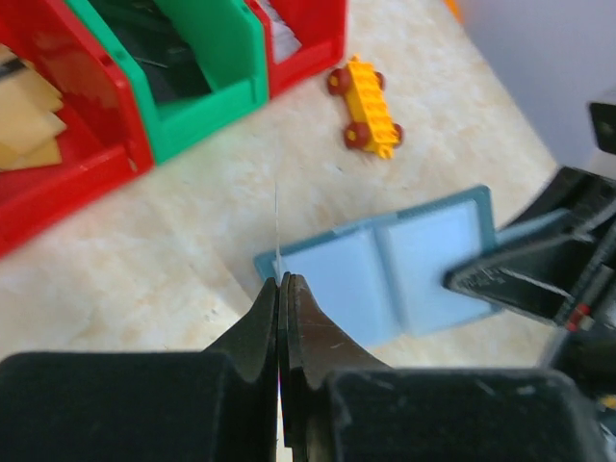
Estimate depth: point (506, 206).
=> 542 mm.
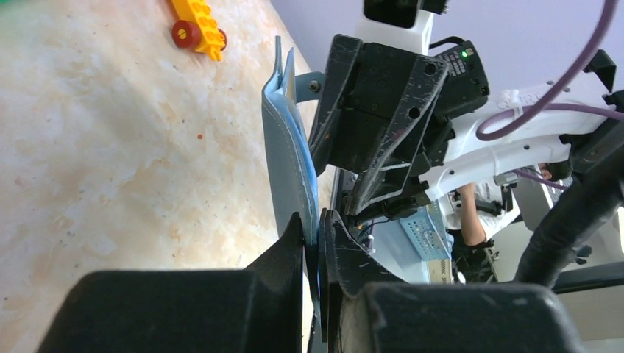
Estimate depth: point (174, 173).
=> 274 mm.
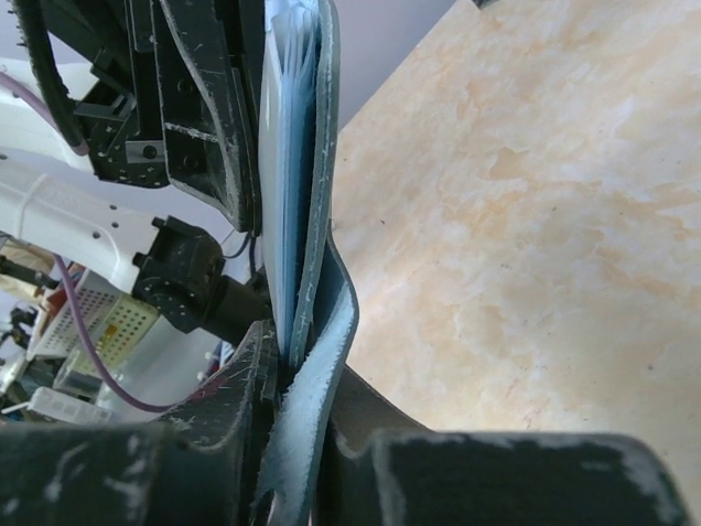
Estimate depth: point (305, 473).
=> 66 mm.
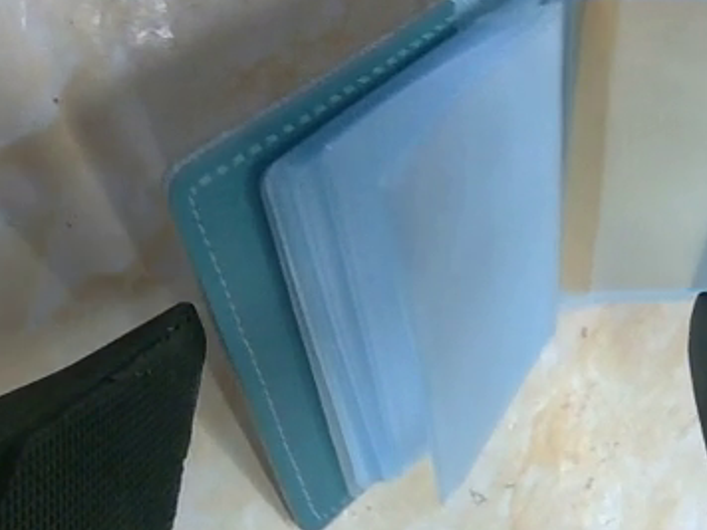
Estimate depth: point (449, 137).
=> 140 mm.
